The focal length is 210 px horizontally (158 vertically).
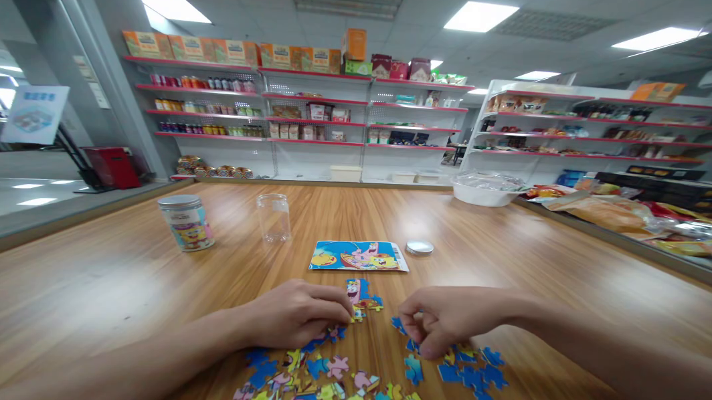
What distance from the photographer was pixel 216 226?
477 mm

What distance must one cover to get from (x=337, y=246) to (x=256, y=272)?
150 millimetres

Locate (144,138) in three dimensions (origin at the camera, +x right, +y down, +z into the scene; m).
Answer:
(-2.403, -0.926, 2.462)

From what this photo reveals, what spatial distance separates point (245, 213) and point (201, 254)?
21.2 cm

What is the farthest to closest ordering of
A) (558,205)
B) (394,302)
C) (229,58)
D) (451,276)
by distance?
(229,58) → (558,205) → (451,276) → (394,302)

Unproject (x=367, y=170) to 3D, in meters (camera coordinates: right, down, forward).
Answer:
(0.170, -0.539, 2.961)

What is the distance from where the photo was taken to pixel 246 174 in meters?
2.890

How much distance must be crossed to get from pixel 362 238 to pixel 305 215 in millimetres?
196

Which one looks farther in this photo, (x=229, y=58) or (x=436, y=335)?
(x=229, y=58)

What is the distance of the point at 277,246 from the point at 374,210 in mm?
309

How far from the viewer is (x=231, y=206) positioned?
620 mm

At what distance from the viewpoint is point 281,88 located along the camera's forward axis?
2.405 meters

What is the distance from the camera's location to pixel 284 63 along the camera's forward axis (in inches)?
85.92

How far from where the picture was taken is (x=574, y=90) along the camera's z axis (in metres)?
2.344

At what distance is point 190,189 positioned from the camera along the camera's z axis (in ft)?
2.440

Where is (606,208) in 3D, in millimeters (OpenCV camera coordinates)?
(743, 34, 604)

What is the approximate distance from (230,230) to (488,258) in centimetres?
53.8

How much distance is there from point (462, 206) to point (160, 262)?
2.585 feet

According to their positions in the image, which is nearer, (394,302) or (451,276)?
(394,302)

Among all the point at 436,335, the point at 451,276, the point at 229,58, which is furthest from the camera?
the point at 229,58

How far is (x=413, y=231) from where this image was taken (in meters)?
0.489

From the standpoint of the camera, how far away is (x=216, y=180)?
0.885m

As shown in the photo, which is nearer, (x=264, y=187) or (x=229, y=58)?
(x=264, y=187)
